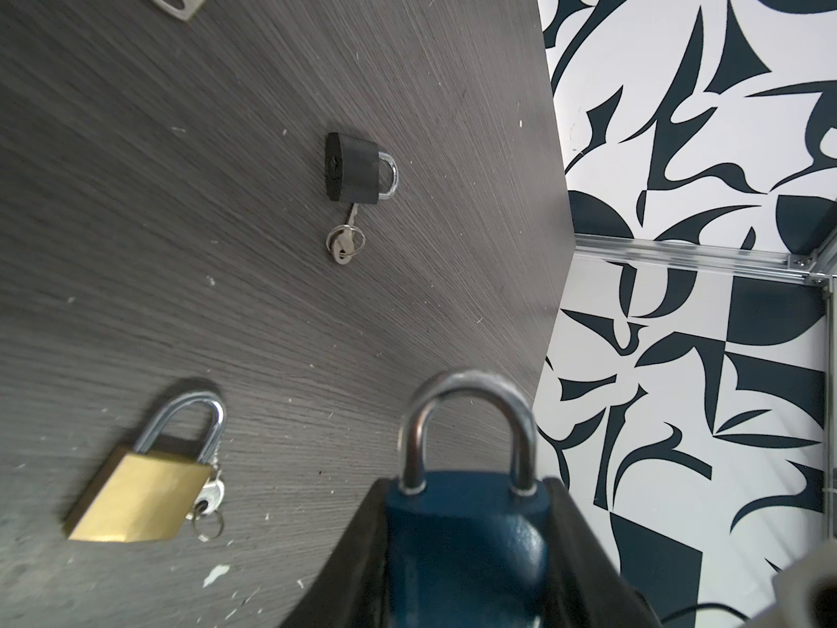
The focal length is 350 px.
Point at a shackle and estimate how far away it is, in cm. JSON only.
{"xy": [490, 387], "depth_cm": 7.7}
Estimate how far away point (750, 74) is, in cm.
42.3
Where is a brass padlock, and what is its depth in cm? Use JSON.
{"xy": [135, 504], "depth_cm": 12.8}
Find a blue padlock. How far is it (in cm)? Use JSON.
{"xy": [466, 519], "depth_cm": 7.6}
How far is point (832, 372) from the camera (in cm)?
55.2
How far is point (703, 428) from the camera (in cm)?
60.0
